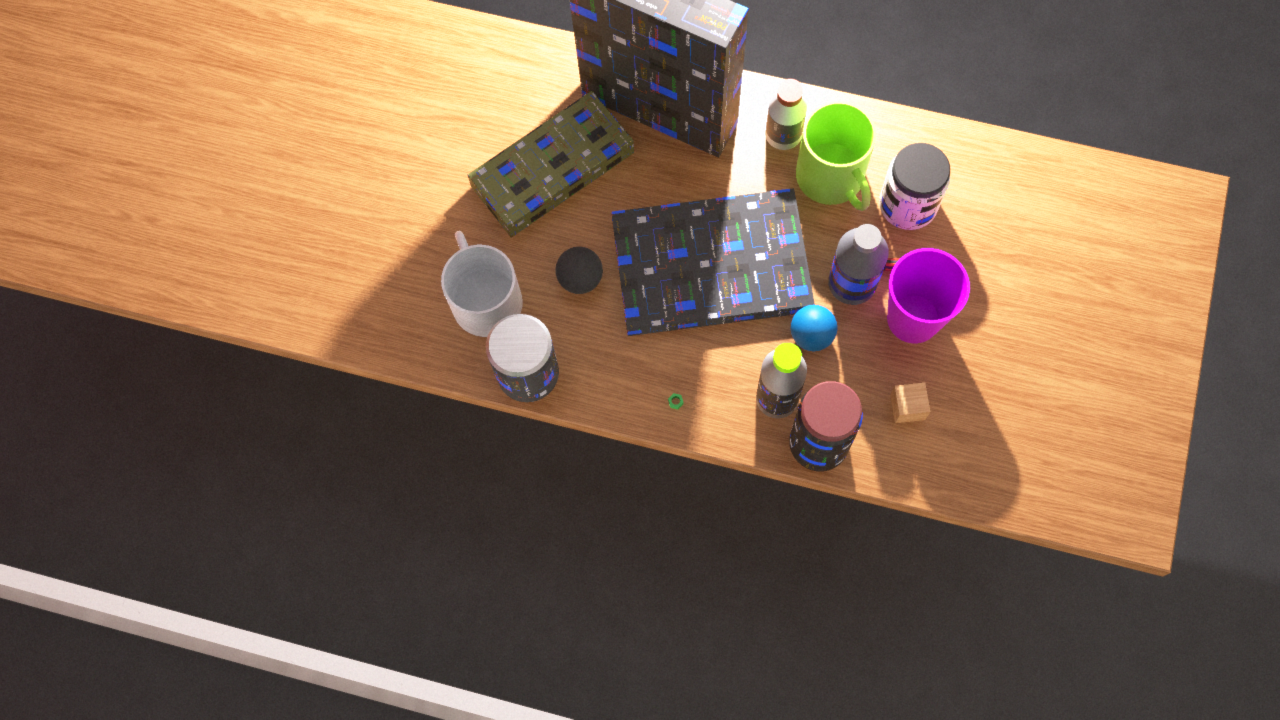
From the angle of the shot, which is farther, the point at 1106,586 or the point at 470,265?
the point at 1106,586

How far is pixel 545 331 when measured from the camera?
1563 millimetres

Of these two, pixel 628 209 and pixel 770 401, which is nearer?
pixel 770 401

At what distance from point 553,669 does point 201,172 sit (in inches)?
36.69

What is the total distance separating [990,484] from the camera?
5.278 feet

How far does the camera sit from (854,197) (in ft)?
5.547

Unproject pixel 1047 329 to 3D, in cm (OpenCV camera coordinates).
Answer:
(48.5, -3.6, 166.5)

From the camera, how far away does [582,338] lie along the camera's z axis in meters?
1.675

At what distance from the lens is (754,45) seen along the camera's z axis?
98.81 inches

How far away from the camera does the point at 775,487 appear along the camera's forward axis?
226.1 centimetres

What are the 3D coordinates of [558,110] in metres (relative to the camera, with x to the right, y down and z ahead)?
(-0.103, -0.316, 1.770)

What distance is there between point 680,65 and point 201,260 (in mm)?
637

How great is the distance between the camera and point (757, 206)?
66.84 inches

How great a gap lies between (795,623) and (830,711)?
143mm

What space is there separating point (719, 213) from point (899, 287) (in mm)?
234

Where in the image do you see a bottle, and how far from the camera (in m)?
(786, 115), 1.667 m

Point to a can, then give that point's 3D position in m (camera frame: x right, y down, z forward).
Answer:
(522,357), at (-0.131, -0.003, 1.554)

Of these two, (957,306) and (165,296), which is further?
(165,296)

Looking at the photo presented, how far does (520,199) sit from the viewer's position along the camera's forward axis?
5.554 ft
